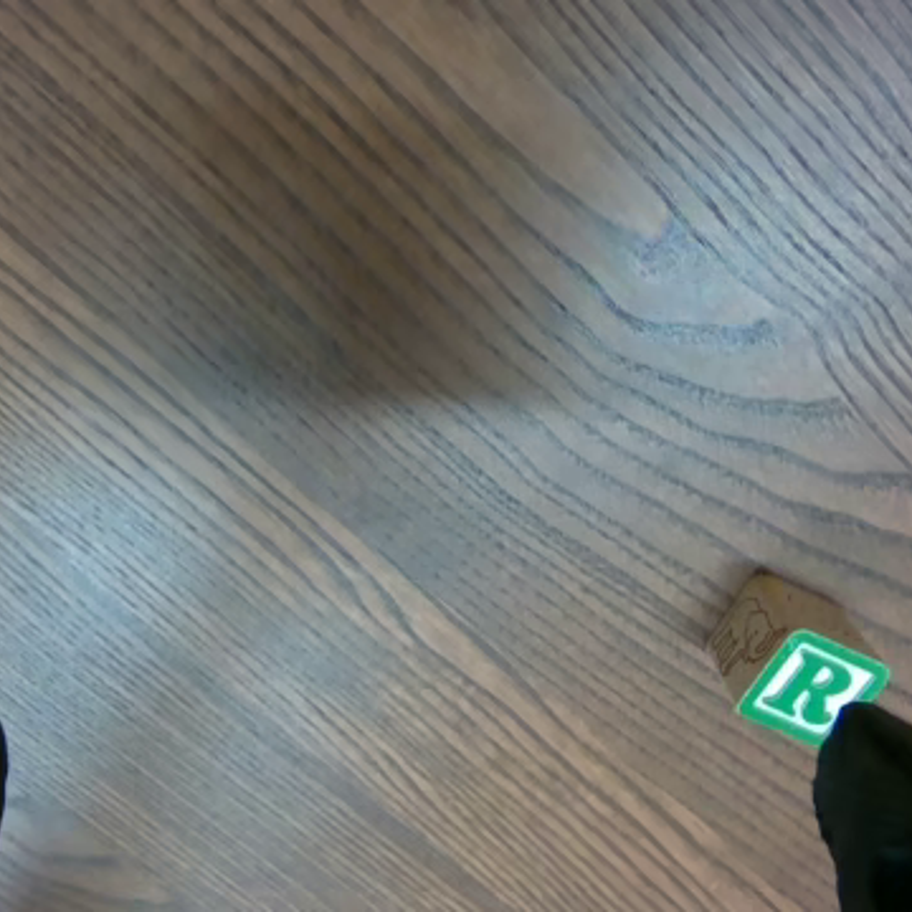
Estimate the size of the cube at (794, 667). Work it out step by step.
Actual span ~ 3.9 cm
Edge pixels: (765, 726), (827, 601)
Span in pixels = sqrt((827 - 765)**2 + (726 - 601)**2) = 140 px
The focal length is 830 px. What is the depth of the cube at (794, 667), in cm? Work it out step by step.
Depth = focal length * actual span / span in pixels = 830 * 3.9 / 140 = 23.1 cm
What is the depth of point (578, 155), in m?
0.203
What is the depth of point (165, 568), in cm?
25.5
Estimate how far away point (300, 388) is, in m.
0.231
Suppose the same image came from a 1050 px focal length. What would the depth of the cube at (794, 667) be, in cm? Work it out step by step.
Depth = focal length * actual span / span in pixels = 1050 * 3.9 / 140 = 29.2 cm
